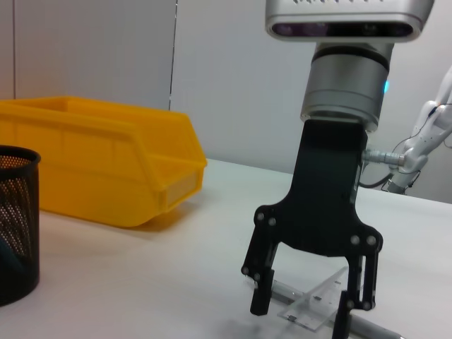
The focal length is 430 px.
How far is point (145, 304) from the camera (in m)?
0.335
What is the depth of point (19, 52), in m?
0.507
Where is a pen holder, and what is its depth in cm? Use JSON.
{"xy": [19, 183], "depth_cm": 30.5}
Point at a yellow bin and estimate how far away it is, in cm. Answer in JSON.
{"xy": [120, 164], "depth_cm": 44.3}
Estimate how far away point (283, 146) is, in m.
0.831
